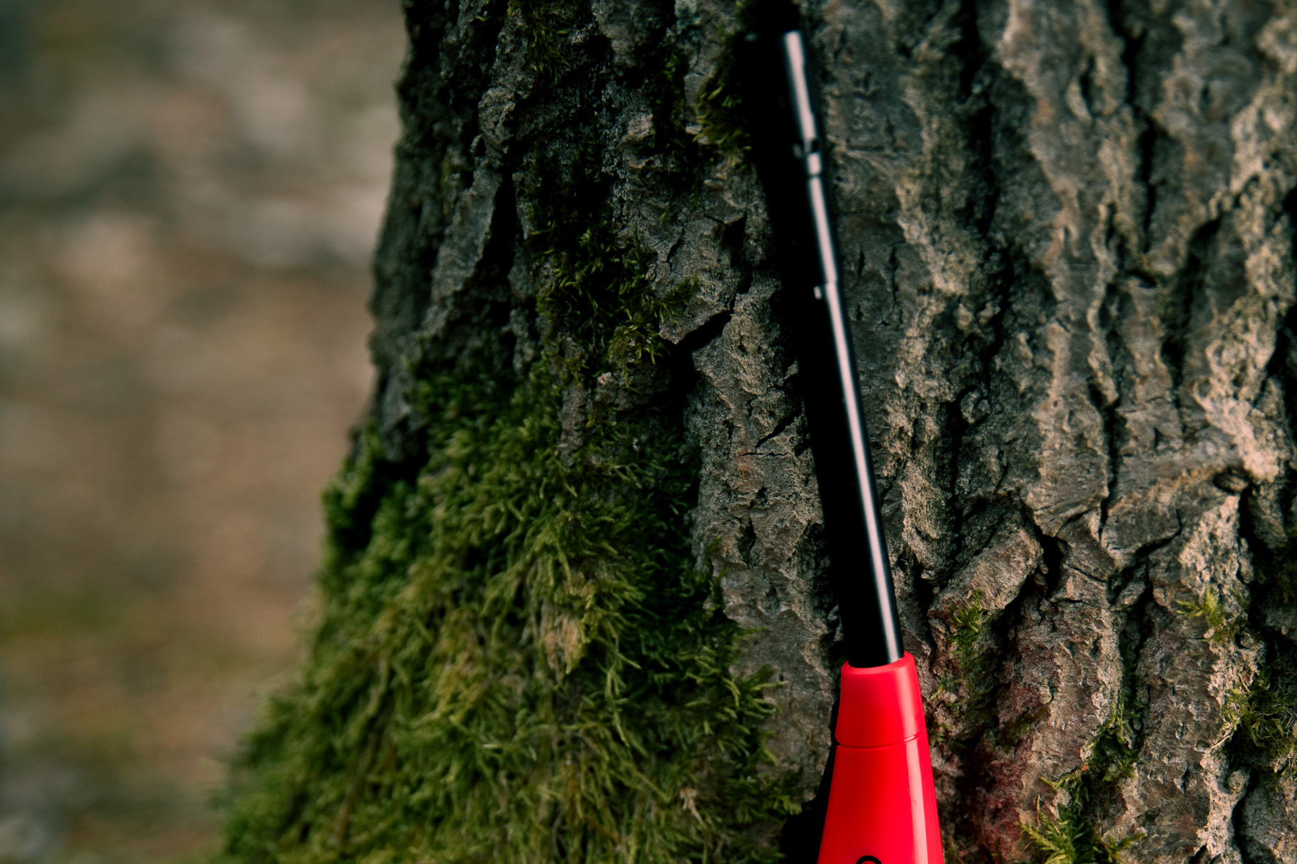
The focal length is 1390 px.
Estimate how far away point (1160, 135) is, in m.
0.240
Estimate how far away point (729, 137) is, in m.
0.253
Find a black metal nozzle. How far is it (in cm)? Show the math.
Pixel: (822, 340)
Endpoints: (774, 37), (875, 661)
Apparent size = √((875 − 774)² + (661 − 37)²) = 632 px
Physical size ≈ 11.3 cm
Distance from the camera = focal length × physical size / apparent size = 1390 × 11.3 / 632 = 24.9 cm
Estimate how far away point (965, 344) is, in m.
0.257
